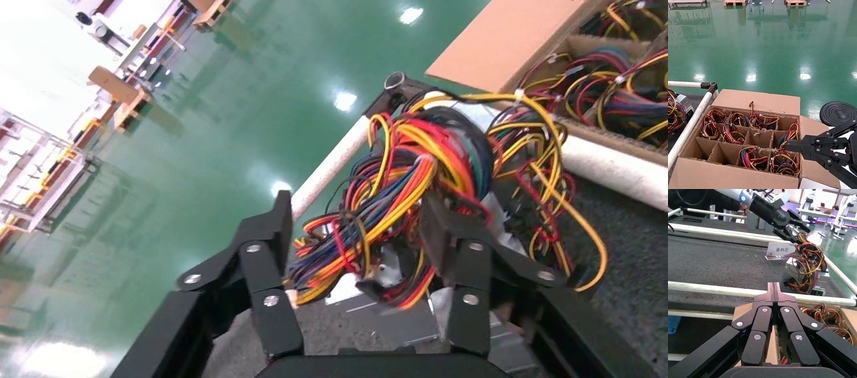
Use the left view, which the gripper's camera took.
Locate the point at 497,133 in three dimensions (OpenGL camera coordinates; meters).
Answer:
(0.107, 0.039, -0.226)

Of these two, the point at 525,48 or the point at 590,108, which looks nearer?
the point at 590,108

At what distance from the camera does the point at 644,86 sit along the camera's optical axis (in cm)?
29.3

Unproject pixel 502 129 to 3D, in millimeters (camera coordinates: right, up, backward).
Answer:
(110, 42, -222)

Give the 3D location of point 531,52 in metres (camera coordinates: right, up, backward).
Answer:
(0.220, 0.158, -0.380)

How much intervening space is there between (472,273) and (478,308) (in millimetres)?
15

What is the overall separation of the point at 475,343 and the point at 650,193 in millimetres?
269

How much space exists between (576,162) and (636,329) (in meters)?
0.136

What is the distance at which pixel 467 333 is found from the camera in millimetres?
84

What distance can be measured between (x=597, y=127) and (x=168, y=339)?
37.6 cm

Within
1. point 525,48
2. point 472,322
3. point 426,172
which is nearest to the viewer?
point 472,322

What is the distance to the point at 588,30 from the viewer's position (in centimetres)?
35.7

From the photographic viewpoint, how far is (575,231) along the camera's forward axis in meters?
0.291

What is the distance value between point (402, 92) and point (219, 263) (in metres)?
0.398

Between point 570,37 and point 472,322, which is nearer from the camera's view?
point 472,322

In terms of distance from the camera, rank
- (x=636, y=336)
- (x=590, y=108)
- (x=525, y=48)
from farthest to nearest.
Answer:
(x=525, y=48)
(x=590, y=108)
(x=636, y=336)

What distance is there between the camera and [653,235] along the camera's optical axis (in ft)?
0.864

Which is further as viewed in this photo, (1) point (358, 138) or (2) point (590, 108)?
(1) point (358, 138)

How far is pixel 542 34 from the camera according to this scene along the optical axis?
381 mm

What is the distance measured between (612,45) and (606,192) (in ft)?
0.518

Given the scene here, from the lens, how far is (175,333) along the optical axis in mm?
84

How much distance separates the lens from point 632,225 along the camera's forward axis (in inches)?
10.76

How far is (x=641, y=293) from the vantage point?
25.3cm
